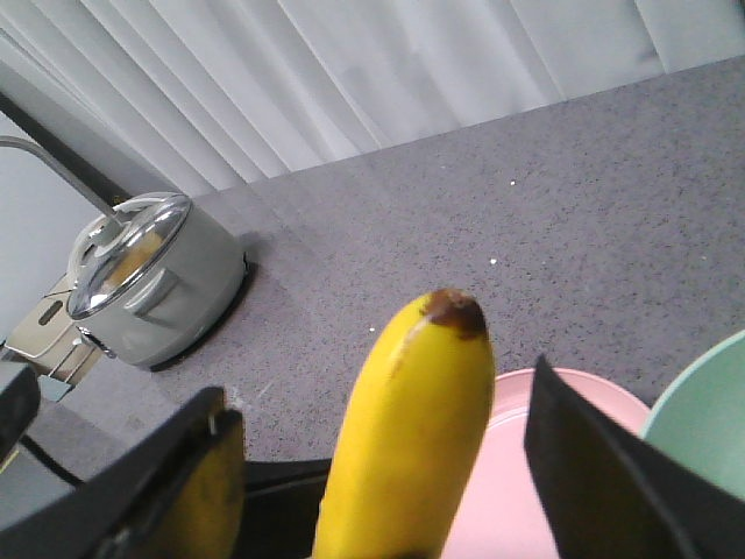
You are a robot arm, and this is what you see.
Suppose the photo fades out column by column, beginning on the left. Is the pink plate at column 501, row 521 gone before the middle of the picture? no
If the pink plate at column 501, row 521 were pushed to the right in the image, would it end up nearer the photo's centre? no
